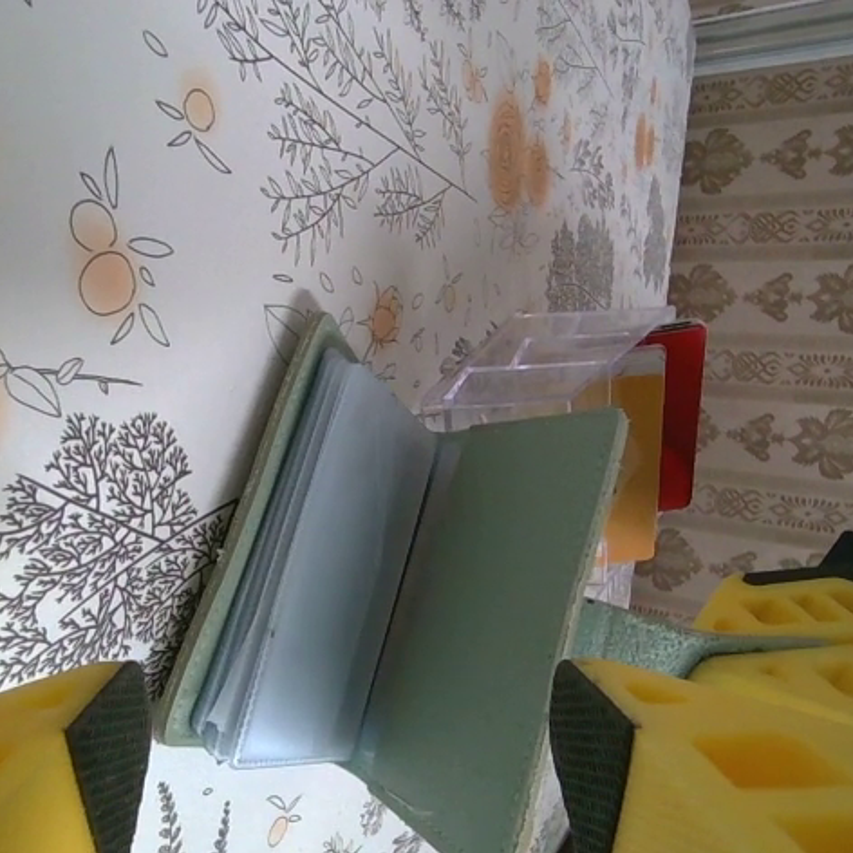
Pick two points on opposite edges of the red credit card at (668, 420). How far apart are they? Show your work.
True size ≈ 8.0 cm
Endpoints: (661, 510), (677, 325)
Apparent size = √((677 − 661)² + (510 − 325)²) = 186 px
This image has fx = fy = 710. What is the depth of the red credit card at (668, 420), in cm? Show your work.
Distance from the camera = focal length × true size / apparent size = 710 × 8.0 / 186 = 30.5 cm
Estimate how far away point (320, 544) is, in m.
0.165
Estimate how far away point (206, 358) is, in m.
0.150
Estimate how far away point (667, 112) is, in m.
0.585
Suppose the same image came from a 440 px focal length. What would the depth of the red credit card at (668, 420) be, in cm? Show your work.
Distance from the camera = focal length × true size / apparent size = 440 × 8.0 / 186 = 18.9 cm
